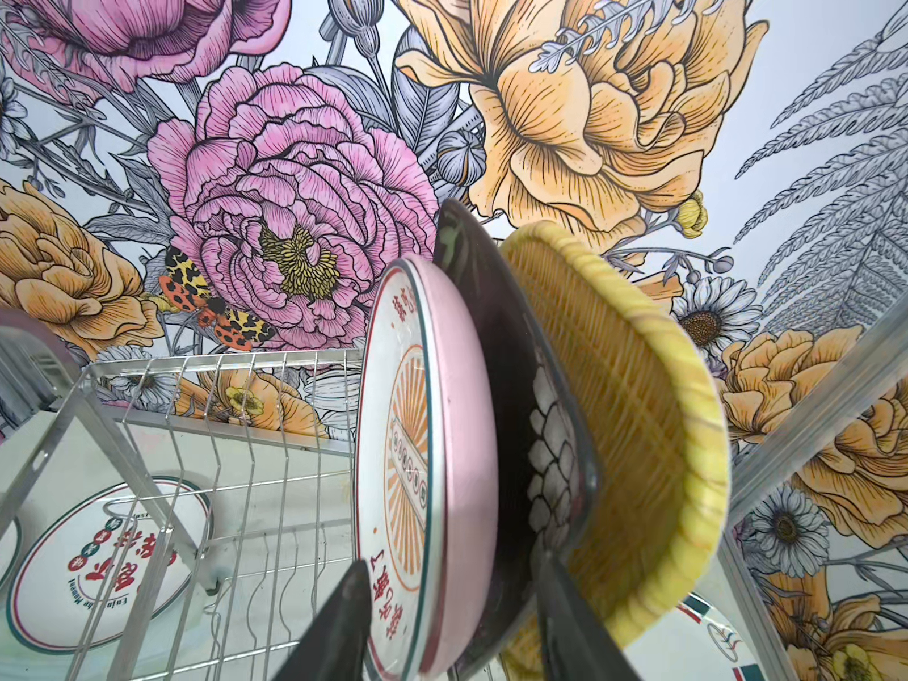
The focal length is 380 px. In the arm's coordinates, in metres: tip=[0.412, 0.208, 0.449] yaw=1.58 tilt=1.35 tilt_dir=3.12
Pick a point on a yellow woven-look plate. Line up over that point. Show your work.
Yellow woven-look plate: at (640, 381)
Spot straight below the gripper: (437, 643)
Error right in the picture ≈ 0.062 m
Error up in the picture ≈ 0.055 m
Picture right, in the arm's axes = (cos(yaw), sin(yaw)) = (cos(1.58), sin(1.58)) = (-0.009, 1.000)
Picture up, in the arm's axes = (-sin(yaw), cos(yaw)) = (-1.000, -0.009)
Move = error right * picture right + error up * picture up = 0.062 * (-0.009, 1.000) + 0.055 * (-1.000, -0.009) = (-0.056, 0.062) m
Target = tip + move = (0.412, 0.208) + (-0.056, 0.062) = (0.356, 0.270) m
Distance to move = sqrt((-0.056)^2 + 0.062^2) = 0.084 m
Lined up to begin with (within 0.02 m)? 0.084 >= 0.02, so no
